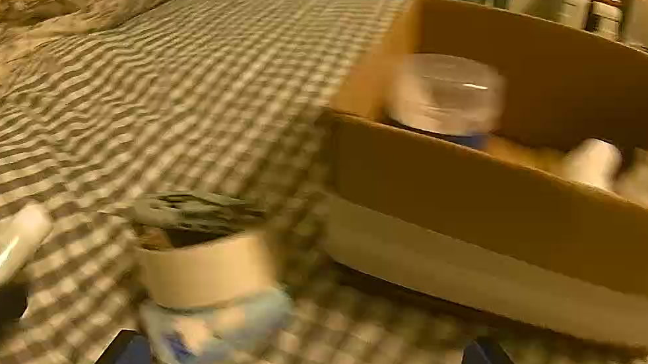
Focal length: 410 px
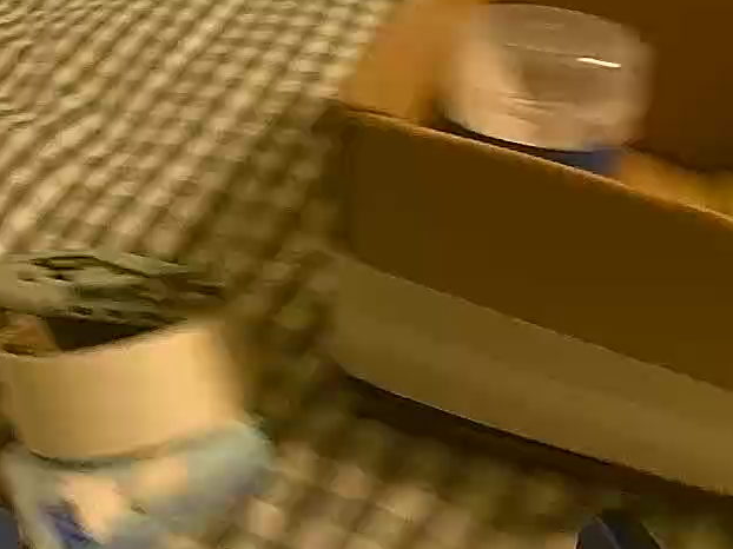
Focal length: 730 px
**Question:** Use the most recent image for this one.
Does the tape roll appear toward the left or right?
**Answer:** Left.

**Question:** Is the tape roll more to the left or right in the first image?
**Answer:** Left.

